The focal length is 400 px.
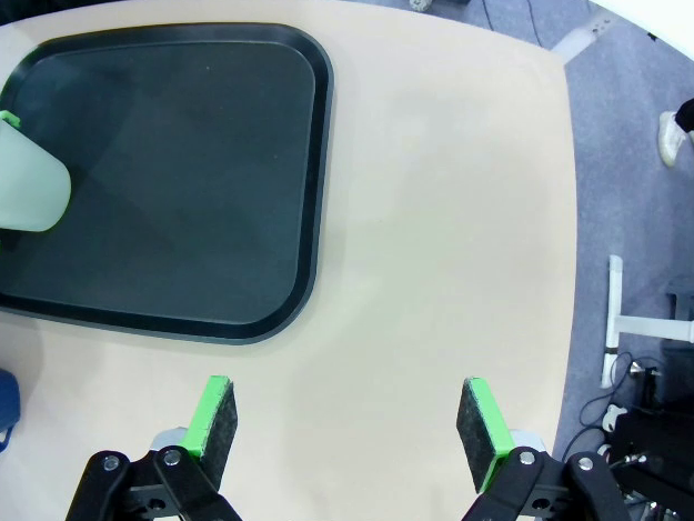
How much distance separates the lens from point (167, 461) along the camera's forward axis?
0.087 m

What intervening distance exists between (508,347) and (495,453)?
0.251 meters

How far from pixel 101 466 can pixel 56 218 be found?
28.7cm

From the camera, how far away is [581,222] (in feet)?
4.181

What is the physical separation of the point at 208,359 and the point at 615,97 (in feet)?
5.924

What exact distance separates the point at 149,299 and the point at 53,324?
0.103 m

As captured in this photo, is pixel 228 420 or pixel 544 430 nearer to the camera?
pixel 228 420

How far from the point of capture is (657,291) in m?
1.304

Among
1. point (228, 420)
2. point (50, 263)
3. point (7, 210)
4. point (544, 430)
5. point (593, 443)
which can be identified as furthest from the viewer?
point (593, 443)

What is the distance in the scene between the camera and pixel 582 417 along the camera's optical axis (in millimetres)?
1234

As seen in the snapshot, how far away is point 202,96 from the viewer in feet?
1.001

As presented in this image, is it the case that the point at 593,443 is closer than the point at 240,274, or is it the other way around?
the point at 240,274

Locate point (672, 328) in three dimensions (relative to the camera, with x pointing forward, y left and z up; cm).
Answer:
(94.4, -101.3, -20.3)

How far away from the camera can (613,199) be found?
1.300 m

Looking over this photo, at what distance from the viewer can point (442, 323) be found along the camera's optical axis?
1.042ft

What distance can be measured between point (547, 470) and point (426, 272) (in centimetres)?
23.6

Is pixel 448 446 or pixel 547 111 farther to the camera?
pixel 547 111

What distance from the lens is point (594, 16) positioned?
0.525m

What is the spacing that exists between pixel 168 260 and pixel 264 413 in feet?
0.467

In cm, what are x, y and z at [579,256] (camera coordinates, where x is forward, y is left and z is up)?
(126.7, -82.5, 2.0)

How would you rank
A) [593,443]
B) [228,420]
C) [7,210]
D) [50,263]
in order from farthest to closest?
[593,443] → [50,263] → [7,210] → [228,420]

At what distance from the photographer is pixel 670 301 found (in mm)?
1309

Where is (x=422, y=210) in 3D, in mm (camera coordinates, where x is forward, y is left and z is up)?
(322, -61, 41)
